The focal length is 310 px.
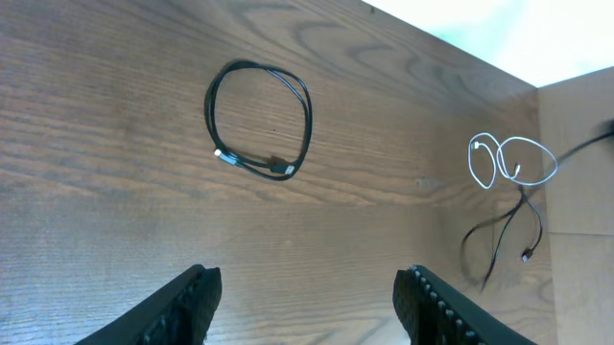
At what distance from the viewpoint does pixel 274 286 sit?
1.299 feet

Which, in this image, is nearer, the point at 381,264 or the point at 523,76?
the point at 381,264

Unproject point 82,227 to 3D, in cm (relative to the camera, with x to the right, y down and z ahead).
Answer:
(-21.8, 5.2, 29.6)

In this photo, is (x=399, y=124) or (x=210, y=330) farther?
(x=399, y=124)

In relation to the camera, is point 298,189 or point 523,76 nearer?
point 298,189

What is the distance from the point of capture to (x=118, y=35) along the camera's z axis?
1.079 ft

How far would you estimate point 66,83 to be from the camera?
0.301 metres

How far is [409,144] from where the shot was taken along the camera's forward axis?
1.845ft

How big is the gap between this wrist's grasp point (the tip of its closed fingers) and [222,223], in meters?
0.293

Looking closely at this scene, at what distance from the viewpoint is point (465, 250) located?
624 millimetres

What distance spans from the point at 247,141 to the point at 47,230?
218 millimetres

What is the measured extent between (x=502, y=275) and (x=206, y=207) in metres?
0.669

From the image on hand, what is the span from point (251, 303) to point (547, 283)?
0.821 meters

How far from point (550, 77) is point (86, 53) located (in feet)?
3.348

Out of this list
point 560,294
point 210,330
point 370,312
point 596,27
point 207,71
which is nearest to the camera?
point 210,330

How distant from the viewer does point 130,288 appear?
0.312 metres

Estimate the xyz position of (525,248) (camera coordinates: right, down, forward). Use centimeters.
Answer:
(53.2, 18.7, 76.0)

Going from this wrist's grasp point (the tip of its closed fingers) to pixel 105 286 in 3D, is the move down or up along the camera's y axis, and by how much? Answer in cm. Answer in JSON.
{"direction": "down", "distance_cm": 7.7}

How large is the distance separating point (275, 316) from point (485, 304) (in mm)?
491

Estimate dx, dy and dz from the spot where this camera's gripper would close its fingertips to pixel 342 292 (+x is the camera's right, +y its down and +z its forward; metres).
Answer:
(0.050, 0.141, 0.357)

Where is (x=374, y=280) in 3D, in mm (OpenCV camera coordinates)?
(102, 168, 487)

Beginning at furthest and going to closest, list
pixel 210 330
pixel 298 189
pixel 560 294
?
pixel 560 294 > pixel 298 189 > pixel 210 330

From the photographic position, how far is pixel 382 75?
54.3 cm

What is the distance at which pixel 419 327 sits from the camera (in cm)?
8.4

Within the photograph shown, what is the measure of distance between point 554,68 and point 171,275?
0.962 meters

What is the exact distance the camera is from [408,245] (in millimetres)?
536

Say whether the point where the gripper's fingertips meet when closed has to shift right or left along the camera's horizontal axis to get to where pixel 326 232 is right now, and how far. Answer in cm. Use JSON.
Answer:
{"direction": "right", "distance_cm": 2.6}
